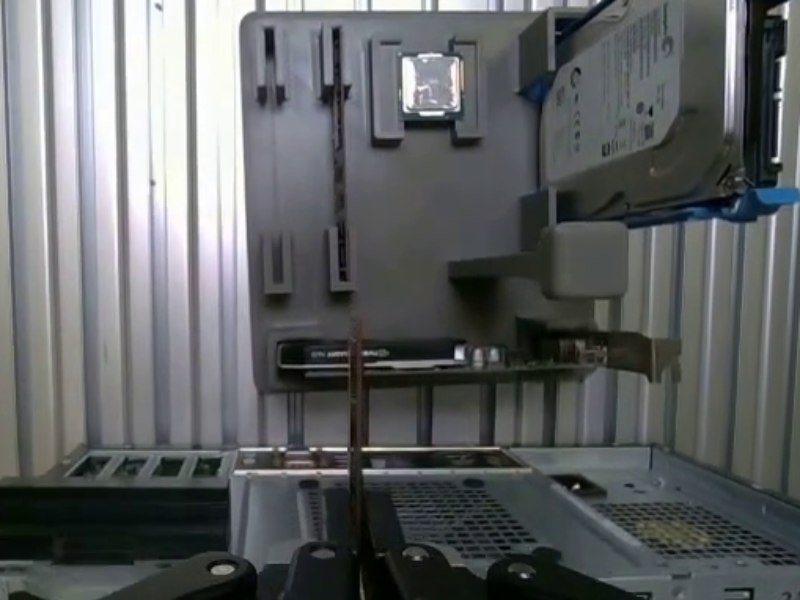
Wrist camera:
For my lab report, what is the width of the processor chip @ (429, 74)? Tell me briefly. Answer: Something like 3.4 cm.
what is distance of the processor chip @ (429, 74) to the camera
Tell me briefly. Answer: I'd estimate 34.1 cm.
